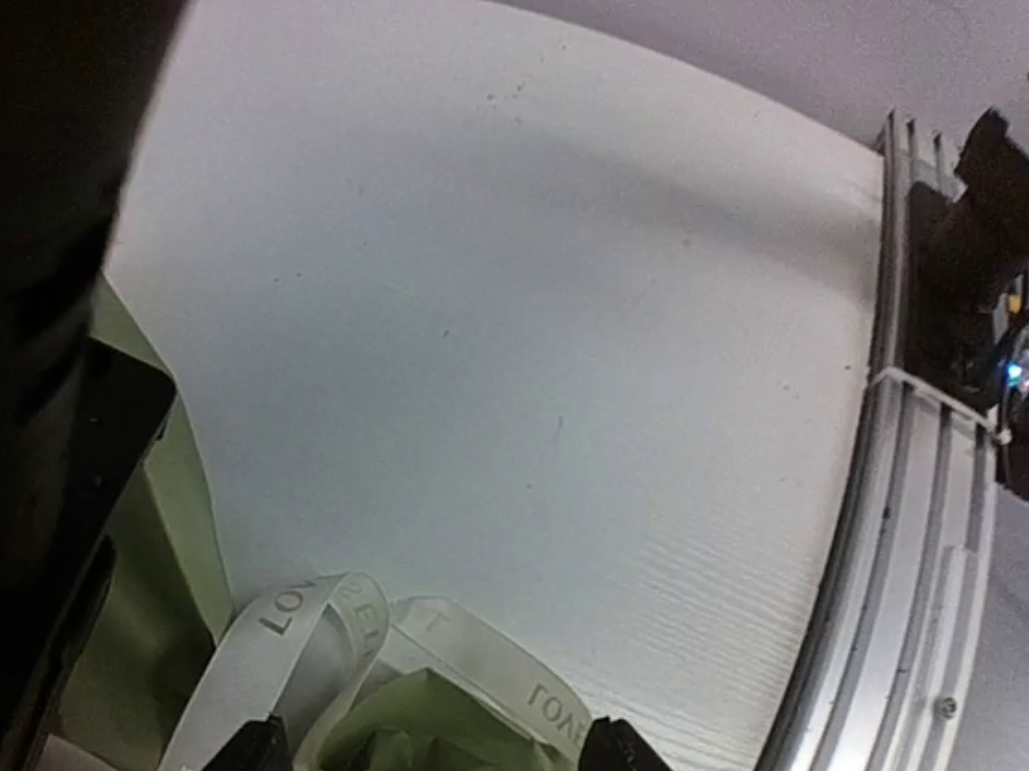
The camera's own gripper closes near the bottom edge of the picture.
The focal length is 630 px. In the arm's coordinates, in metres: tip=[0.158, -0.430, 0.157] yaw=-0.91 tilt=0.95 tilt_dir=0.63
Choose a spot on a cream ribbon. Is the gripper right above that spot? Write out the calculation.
Cream ribbon: pixel (312, 626)
Where the gripper would land: (431, 746)
Error right in the picture ~ -0.037 m
Error up in the picture ~ 0.036 m
Picture right, in the arm's axes = (cos(yaw), sin(yaw)) = (cos(-0.91), sin(-0.91)) = (0.614, -0.790)
Picture up, in the arm's axes = (-sin(yaw), cos(yaw)) = (0.790, 0.614)
Move = error right * picture right + error up * picture up = -0.037 * (0.614, -0.790) + 0.036 * (0.790, 0.614) = (0.006, 0.051) m
Target = tip + move = (0.158, -0.430) + (0.006, 0.051) = (0.164, -0.379) m
Length of the move = sqrt(0.006**2 + 0.051**2) = 0.051 m
Lined up (within 0.02 m)? 0.051 >= 0.02, so no
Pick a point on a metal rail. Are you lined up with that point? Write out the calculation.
Metal rail: pixel (902, 552)
Where the gripper would land: (431, 746)
Error right in the picture ~ 0.230 m
Error up in the picture ~ 0.067 m
Picture right, in the arm's axes = (cos(yaw), sin(yaw)) = (cos(-0.91), sin(-0.91)) = (0.614, -0.790)
Picture up, in the arm's axes = (-sin(yaw), cos(yaw)) = (0.790, 0.614)
Move = error right * picture right + error up * picture up = 0.230 * (0.614, -0.790) + 0.067 * (0.790, 0.614) = (0.194, -0.141) m
Target = tip + move = (0.158, -0.430) + (0.194, -0.141) = (0.352, -0.571) m
Length of the move = sqrt(0.194**2 + (-0.141)**2) = 0.240 m
Lined up (within 0.02 m)? 0.240 >= 0.02, so no
